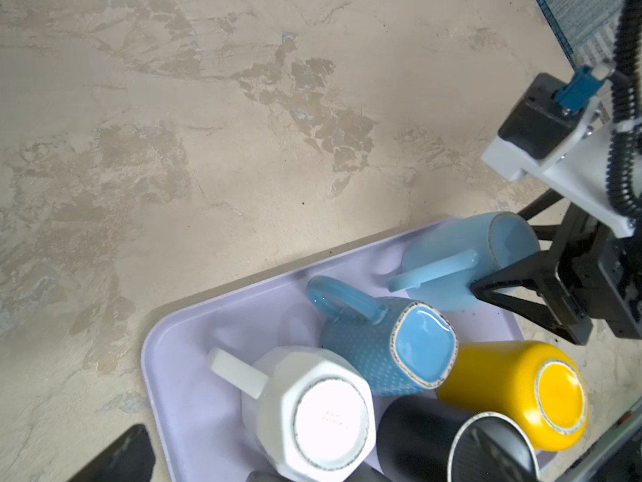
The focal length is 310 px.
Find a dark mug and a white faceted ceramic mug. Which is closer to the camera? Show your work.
Dark mug: pixel (422, 430), depth ≈ 24.3 cm
White faceted ceramic mug: pixel (308, 412), depth ≈ 16.8 cm
Depths: 16.8 < 24.3
Closer: white faceted ceramic mug
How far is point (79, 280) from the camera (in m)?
0.25
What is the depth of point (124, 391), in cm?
24.2
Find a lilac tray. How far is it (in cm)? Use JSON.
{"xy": [265, 316], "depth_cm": 28.5}
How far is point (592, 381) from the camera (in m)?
0.39
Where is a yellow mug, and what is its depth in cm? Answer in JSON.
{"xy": [520, 379], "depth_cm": 24.0}
